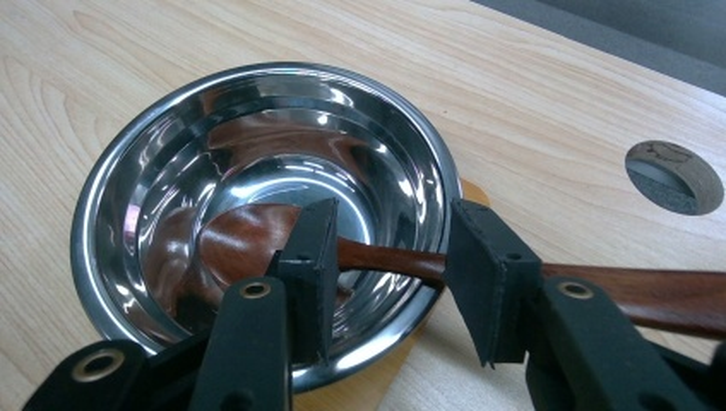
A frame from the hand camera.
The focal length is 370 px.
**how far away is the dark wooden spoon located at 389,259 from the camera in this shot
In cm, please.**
10.7 cm.

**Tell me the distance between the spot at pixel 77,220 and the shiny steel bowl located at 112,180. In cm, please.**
~1.8 cm

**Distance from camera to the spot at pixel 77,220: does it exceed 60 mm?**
yes

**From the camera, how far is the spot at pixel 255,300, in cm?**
Its depth is about 6.5 cm.

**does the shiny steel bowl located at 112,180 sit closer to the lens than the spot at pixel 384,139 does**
yes

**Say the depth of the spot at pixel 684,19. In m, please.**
The spot at pixel 684,19 sits about 1.269 m away.

